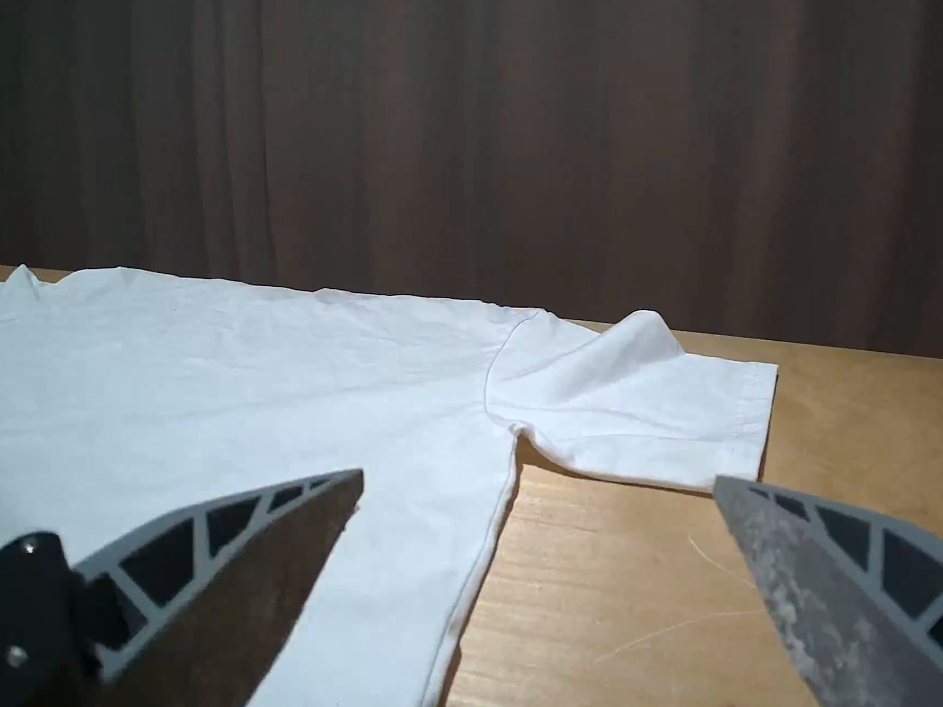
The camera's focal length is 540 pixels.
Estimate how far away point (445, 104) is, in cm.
97.1
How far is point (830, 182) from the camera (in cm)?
89.3
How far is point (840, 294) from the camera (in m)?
0.955
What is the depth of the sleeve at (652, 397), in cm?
33.2
